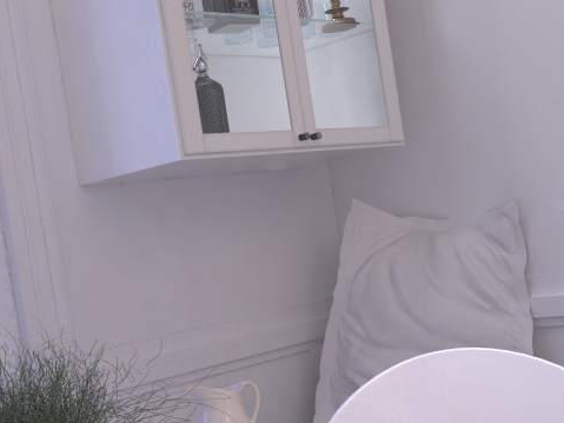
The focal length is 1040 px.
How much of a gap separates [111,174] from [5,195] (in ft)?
0.82

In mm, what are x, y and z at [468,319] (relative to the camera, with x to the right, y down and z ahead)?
(495, 289, 2778)

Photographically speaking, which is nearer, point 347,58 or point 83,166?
point 83,166

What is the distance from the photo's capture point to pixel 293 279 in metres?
3.08

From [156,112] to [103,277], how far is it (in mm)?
481

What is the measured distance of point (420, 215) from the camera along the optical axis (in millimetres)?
3038

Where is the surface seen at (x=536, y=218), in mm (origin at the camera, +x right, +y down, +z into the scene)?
(672, 20, 2783)

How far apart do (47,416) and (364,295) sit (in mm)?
1413

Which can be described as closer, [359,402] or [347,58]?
[359,402]

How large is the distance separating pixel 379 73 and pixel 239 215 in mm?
550

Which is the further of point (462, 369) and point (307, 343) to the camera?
point (307, 343)

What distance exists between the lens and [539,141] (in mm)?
2762

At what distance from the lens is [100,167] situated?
2509 mm

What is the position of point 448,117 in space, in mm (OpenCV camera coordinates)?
(462, -261, 2949)

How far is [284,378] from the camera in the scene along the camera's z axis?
3000mm

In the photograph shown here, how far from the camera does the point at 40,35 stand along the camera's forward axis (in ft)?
8.38

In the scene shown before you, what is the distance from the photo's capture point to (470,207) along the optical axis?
9.58 feet

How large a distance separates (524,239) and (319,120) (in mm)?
653

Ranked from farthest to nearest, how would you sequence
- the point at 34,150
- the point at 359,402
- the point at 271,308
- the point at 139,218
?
the point at 271,308 > the point at 139,218 > the point at 34,150 > the point at 359,402

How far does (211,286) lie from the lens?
2.84 meters

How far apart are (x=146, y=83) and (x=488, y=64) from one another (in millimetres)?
989

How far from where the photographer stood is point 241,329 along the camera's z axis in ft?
9.51

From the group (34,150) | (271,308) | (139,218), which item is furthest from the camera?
(271,308)
